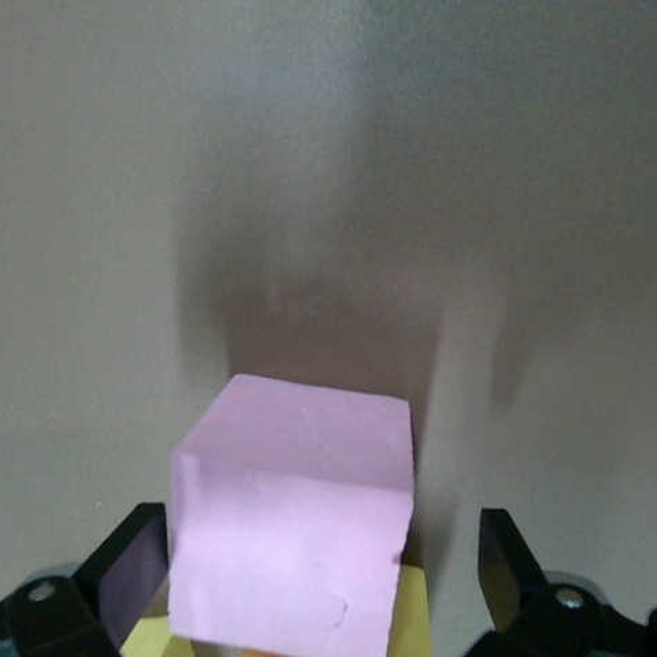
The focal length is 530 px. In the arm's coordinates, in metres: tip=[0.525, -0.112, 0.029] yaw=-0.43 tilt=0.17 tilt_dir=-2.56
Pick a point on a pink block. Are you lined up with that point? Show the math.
Pink block: at (293, 475)
Spot straight below the gripper: (324, 535)
Offset right in the image ≈ -0.003 m
Offset up in the image ≈ 0.033 m
Image right, in the arm's axes = (cos(yaw), sin(yaw)) = (cos(-0.43), sin(-0.43)) = (0.909, -0.417)
Image up, in the arm's axes = (-sin(yaw), cos(yaw)) = (0.417, 0.909)
Move = offset right × image right + offset up × image up = -0.003 × (0.909, -0.417) + 0.033 × (0.417, 0.909) = (0.011, 0.031) m
New position = tip + move = (0.525, -0.112) + (0.011, 0.031) = (0.536, -0.081) m
Distance to move = √(0.011² + 0.031²) = 0.033 m
Lined up (within 0.02 m)? 0.033 ≥ 0.02, so no
